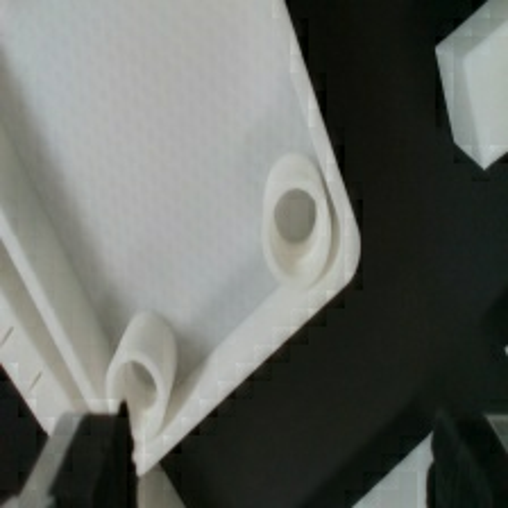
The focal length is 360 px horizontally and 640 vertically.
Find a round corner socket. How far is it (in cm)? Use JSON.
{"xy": [298, 223], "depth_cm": 19.3}
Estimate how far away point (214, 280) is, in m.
0.205
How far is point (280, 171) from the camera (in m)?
0.178
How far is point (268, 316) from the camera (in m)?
0.192
